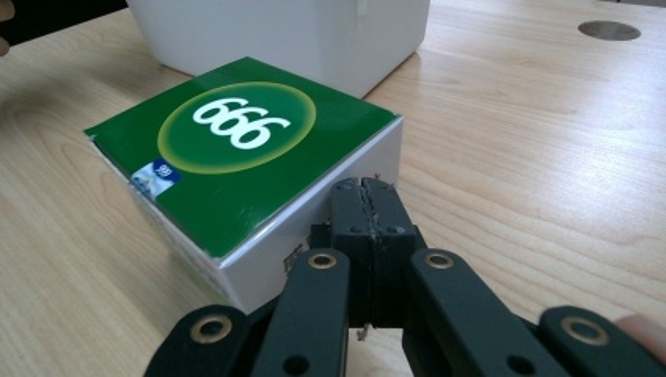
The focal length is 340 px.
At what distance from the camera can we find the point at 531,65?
28.5 centimetres

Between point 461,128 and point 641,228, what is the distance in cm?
11.0

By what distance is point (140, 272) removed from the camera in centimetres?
16.8

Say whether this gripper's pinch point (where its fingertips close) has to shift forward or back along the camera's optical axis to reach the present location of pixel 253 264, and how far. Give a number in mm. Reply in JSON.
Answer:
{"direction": "back", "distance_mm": 22}

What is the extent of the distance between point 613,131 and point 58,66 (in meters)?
0.495

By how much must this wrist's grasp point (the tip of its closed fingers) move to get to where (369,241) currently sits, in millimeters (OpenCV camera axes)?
(0, 3, -36)

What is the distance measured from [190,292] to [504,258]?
0.484 ft

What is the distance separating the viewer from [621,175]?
0.624ft

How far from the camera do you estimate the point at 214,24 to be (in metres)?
0.241

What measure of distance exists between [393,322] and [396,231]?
0.022 meters

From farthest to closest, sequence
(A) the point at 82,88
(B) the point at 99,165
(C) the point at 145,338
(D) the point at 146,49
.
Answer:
1. (D) the point at 146,49
2. (A) the point at 82,88
3. (B) the point at 99,165
4. (C) the point at 145,338

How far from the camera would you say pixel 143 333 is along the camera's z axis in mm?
145

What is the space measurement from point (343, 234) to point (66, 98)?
1.120 ft

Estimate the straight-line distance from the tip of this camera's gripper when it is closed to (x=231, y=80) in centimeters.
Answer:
7.9

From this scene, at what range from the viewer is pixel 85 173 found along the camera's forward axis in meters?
0.225

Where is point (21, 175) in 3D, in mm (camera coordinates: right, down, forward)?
(-209, -10, 228)

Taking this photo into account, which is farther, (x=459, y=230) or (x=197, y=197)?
(x=459, y=230)

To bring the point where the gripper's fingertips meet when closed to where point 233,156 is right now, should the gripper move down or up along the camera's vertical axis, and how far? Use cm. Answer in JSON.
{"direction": "up", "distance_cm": 1.9}

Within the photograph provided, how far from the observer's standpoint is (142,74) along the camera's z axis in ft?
1.072

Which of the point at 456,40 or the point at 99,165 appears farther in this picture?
the point at 456,40

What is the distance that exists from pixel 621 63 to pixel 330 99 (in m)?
0.290

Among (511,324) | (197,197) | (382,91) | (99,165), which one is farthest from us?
(382,91)

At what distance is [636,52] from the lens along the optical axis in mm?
288

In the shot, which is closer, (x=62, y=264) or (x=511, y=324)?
(x=511, y=324)

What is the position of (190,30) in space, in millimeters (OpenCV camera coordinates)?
(-110, -124, 265)

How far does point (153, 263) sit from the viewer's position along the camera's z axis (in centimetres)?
17.1

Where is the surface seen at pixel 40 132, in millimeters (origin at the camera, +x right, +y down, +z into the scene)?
(-227, -44, 264)
